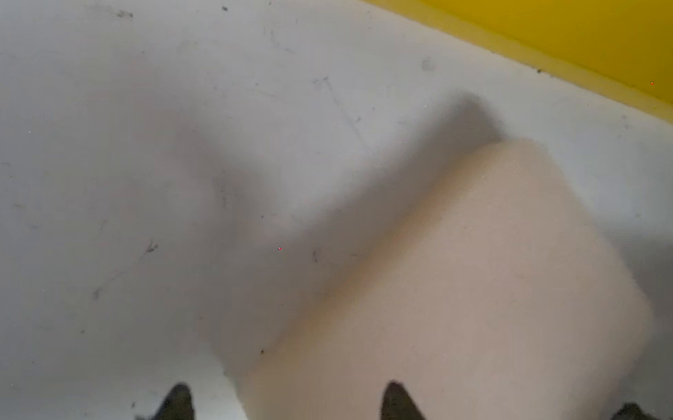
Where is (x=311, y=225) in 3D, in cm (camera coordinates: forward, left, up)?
(14.8, 0.8, -0.4)

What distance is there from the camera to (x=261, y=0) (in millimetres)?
143

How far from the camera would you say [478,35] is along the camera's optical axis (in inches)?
6.53

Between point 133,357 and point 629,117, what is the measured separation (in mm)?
201

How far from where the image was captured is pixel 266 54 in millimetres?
143

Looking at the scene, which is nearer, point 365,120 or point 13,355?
point 13,355

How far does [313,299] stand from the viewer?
0.487 ft

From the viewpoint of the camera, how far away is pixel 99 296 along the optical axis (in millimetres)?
125

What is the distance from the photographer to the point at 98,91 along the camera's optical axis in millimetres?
124

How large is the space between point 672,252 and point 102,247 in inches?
8.31

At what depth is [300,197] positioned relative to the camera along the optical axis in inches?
5.79

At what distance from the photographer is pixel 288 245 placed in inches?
5.73

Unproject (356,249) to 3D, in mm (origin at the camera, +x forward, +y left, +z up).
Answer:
(154, -6, -11)

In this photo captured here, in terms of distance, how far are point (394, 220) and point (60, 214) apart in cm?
10.1

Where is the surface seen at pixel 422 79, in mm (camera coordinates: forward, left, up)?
(164, -29, 44)

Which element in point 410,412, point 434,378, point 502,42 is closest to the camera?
point 410,412

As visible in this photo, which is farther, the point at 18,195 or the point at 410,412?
the point at 18,195

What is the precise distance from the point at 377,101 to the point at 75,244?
0.101 meters

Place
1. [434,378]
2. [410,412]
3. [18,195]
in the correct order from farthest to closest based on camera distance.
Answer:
[434,378] > [18,195] > [410,412]

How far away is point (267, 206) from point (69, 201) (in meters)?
0.056

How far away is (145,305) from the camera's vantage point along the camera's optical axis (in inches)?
5.11

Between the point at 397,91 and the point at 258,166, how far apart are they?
55 millimetres

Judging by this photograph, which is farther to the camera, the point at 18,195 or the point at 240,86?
the point at 240,86
